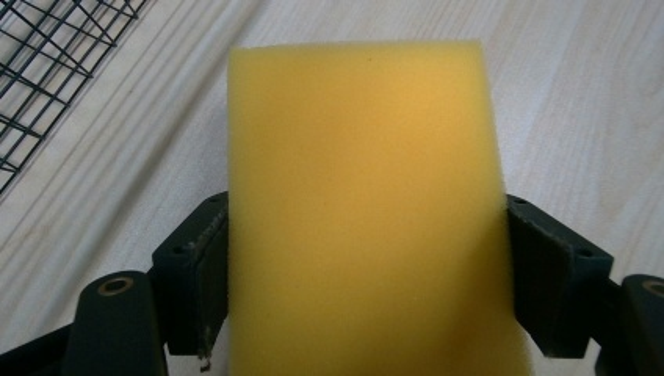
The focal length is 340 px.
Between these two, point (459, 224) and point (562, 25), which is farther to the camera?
point (562, 25)

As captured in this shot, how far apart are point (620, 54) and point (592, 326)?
0.413 ft

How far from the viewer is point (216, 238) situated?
7.5 cm

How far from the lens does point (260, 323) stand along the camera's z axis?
7.5 cm

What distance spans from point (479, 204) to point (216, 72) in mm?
100

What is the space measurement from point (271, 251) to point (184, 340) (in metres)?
0.025

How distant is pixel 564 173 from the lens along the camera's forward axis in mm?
126

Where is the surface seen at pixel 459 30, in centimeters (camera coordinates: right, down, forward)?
(5.1, -6.3, 13.4)

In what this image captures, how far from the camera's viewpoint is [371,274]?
0.250 ft

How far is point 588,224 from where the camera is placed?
0.403 feet

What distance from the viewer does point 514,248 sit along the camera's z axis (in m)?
0.081

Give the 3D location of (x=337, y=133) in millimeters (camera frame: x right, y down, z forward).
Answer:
(1, -13, 80)

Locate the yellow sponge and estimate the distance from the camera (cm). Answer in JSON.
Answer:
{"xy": [364, 212], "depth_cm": 7.8}

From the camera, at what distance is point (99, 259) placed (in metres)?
0.110

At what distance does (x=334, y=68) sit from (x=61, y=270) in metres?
0.107

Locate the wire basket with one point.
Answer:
(54, 63)

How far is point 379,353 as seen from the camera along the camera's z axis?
0.243 feet

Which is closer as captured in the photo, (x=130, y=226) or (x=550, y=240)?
(x=550, y=240)
